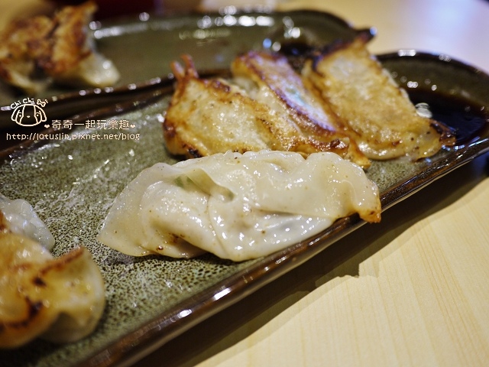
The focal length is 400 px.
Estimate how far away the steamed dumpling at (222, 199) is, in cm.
13.6
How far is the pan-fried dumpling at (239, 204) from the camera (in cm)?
13.6
